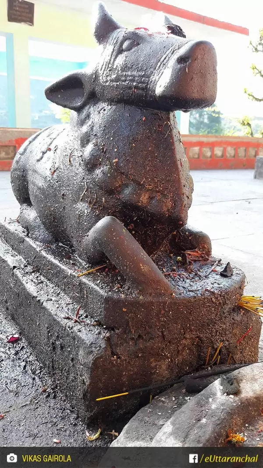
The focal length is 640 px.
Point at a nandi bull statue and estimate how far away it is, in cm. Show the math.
Position in the image: (119, 151)
Edges: (86, 258), (165, 19)
Span in pixels = sqrt((165 - 86)^2 + (258 - 19)^2) = 252 px
Actual span ≈ 46.0 cm
Distance from the camera = focal length * actual span / span in pixels = 640 * 46.0 / 252 = 116.8 cm
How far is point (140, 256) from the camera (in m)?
1.115
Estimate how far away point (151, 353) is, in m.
1.142
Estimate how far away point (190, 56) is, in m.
1.053
